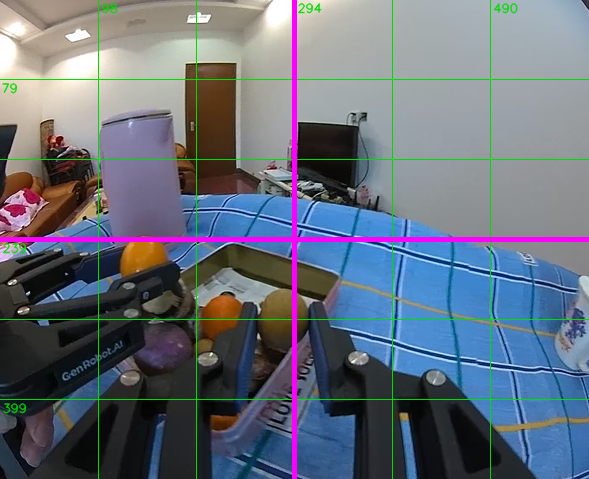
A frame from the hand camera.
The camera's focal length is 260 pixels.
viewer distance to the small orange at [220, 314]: 0.21 metres
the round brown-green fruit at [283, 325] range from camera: 0.11 metres
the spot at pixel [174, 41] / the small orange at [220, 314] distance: 4.75 metres
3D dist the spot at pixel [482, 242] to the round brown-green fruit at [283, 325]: 1.38 metres
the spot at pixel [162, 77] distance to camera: 3.19 metres
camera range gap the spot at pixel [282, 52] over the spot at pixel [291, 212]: 2.06 metres
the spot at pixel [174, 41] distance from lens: 2.99 metres
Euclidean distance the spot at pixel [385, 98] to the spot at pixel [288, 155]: 1.32 metres
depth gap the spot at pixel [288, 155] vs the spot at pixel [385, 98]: 1.13 metres
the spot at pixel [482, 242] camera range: 1.08 metres
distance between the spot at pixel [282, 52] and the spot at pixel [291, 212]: 3.00 metres
